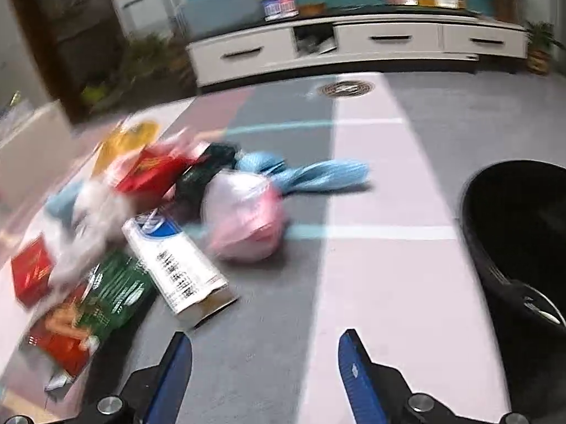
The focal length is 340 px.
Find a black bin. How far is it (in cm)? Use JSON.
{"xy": [529, 214], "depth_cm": 30.1}
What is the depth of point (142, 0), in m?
1.681
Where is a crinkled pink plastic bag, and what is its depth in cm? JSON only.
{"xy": [244, 216], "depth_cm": 23.6}
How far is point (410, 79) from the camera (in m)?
1.569
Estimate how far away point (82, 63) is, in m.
2.732
